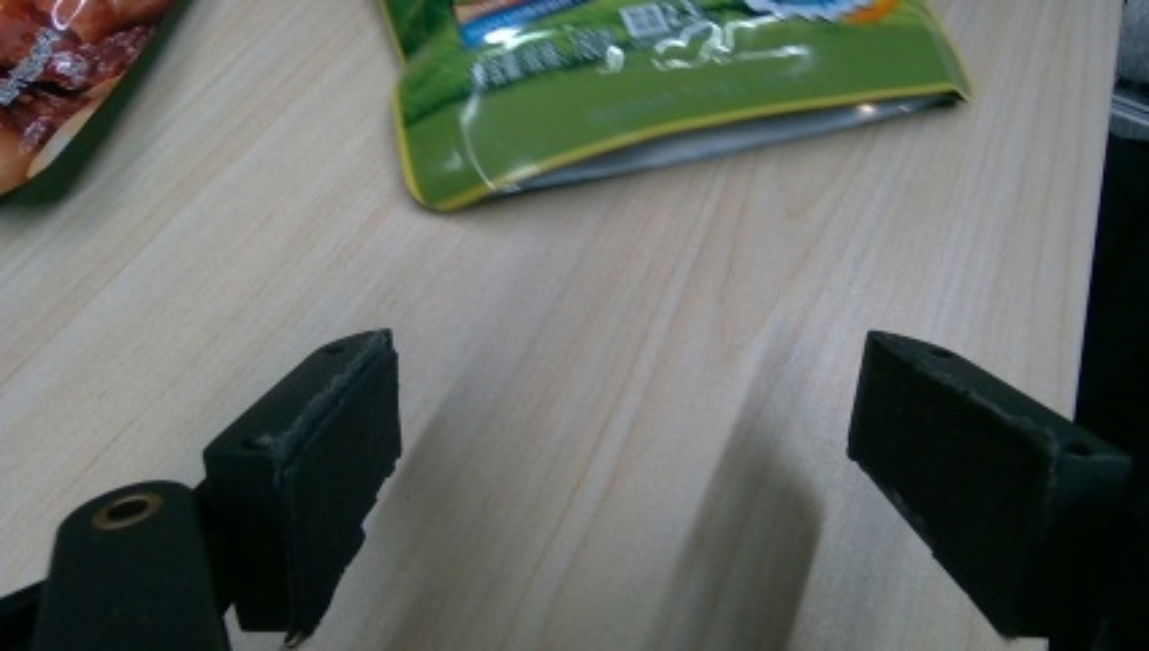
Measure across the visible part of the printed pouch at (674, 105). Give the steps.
Physical size ≈ 14.0 cm
Edge pixels: (394, 105), (938, 105)
Size in the image = 938 - 394 = 544 px
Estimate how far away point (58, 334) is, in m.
0.116
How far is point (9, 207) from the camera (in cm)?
12.7
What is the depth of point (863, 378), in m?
0.091
